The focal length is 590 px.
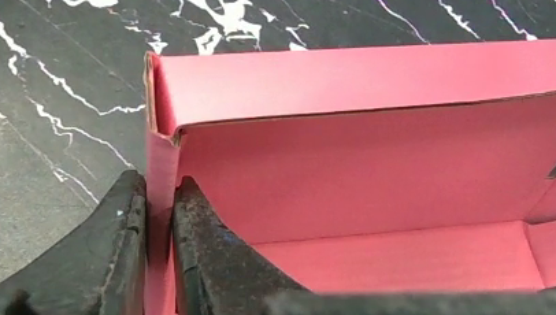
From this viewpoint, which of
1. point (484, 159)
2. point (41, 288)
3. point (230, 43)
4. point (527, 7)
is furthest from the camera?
point (527, 7)

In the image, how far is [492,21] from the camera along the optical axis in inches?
11.47

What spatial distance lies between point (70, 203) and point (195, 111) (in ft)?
0.281

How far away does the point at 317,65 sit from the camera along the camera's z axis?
12.7 centimetres

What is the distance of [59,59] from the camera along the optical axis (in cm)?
19.7

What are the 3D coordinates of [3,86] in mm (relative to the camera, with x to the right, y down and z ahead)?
(-91, -23, 184)

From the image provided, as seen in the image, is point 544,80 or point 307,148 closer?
point 544,80

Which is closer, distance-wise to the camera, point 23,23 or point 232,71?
point 232,71

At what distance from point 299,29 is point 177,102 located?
143 mm

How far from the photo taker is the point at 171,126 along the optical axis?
10.8 cm

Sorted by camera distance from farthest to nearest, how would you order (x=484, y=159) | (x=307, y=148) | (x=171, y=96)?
(x=484, y=159)
(x=307, y=148)
(x=171, y=96)

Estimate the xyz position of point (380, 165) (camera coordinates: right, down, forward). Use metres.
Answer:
(0.027, 0.002, 0.170)

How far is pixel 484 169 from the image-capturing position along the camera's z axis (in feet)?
0.596

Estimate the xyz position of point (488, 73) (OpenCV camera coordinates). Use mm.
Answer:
(43, -18, 133)

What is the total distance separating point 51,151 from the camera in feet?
0.595

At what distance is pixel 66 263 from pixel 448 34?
22.8cm

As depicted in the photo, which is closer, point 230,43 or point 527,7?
point 230,43

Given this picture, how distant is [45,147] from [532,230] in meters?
0.159

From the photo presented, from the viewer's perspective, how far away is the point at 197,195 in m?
0.127

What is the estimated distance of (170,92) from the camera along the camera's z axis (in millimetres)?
113

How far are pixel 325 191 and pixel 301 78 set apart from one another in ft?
0.190

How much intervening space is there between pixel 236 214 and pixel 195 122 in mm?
67

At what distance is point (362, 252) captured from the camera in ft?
0.655
